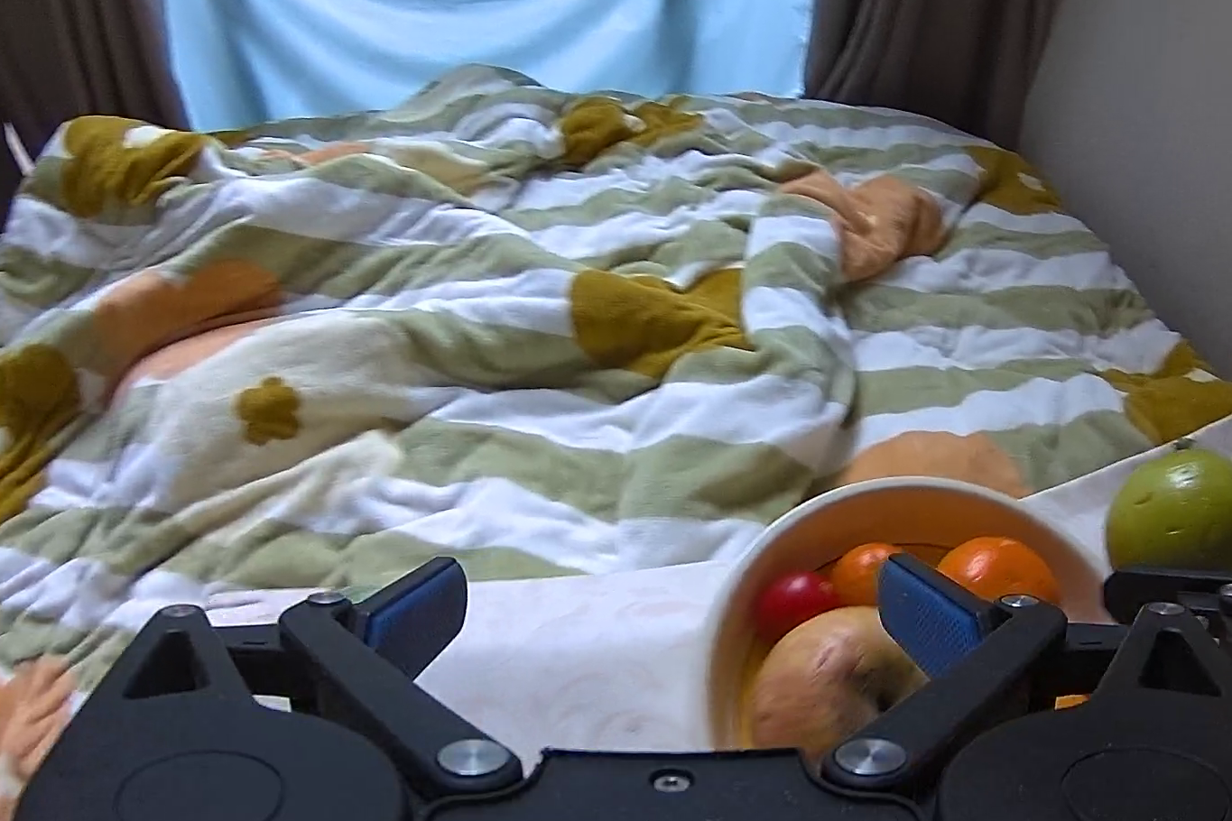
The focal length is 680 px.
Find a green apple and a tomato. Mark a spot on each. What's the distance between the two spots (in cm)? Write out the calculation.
Green apple: at (1184, 511), depth ≈ 15.7 cm
Tomato: at (793, 597), depth ≈ 24.1 cm
Gap across the image ≈ 11.5 cm
Depth gap = 24.1 - 15.7 = 8.4 cm
Total distance = √(gap across the image² + depth gap²) = √(11.5² + 8.4²) = 14.2 cm
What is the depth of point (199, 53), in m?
0.945
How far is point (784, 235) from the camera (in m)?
0.684
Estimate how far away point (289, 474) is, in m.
0.509
